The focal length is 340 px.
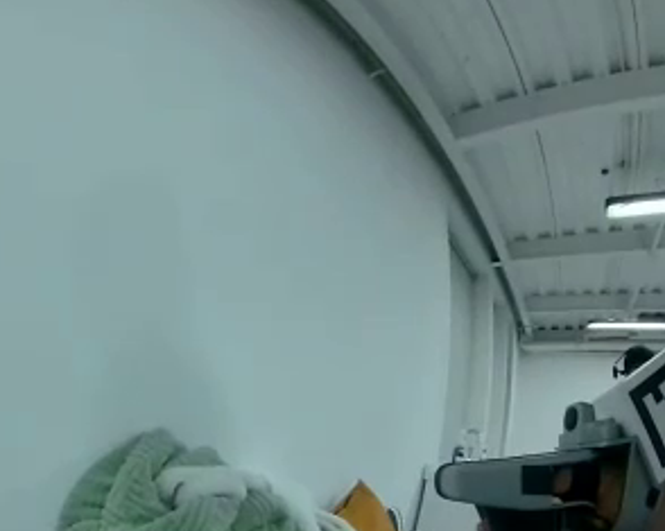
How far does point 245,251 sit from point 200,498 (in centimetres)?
60.4

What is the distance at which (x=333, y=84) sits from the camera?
1568mm

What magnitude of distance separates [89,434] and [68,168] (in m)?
0.518

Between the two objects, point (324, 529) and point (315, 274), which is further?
point (315, 274)

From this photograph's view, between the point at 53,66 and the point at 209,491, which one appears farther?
the point at 53,66

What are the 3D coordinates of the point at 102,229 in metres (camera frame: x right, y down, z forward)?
(-0.414, -0.092, 0.563)

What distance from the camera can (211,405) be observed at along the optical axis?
67.5cm

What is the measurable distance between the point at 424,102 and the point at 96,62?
73.28 inches

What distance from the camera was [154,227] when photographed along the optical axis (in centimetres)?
66.4

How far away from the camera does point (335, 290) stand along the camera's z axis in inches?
47.25

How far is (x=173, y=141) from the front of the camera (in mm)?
763

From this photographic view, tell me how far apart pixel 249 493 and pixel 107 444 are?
286 mm

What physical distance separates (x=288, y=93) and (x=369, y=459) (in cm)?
136.3

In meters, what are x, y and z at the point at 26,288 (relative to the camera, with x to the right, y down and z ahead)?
(-0.484, 0.006, 0.416)

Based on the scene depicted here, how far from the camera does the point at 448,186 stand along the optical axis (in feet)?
9.448

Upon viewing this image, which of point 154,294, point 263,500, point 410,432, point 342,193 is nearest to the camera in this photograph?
point 263,500

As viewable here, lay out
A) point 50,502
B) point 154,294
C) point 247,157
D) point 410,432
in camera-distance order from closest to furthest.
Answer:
1. point 50,502
2. point 154,294
3. point 247,157
4. point 410,432

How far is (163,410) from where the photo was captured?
22.61 inches

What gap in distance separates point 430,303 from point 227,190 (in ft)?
4.802

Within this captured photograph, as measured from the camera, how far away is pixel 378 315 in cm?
144.6

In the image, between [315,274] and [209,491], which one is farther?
[315,274]

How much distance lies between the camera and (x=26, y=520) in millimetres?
290

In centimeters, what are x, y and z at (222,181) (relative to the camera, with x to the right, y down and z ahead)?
(-26.0, -21.9, 86.4)
